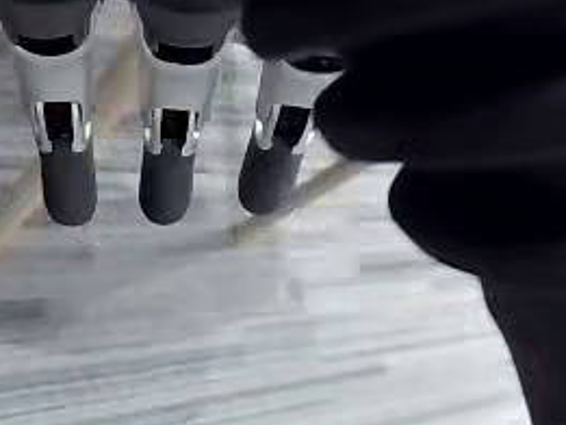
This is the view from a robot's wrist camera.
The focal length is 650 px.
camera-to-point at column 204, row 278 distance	73.1 cm
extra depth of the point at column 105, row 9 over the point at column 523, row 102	70.2 cm
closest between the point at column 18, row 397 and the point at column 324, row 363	the point at column 18, row 397
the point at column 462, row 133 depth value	6.3 cm
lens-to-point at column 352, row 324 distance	84.2 cm
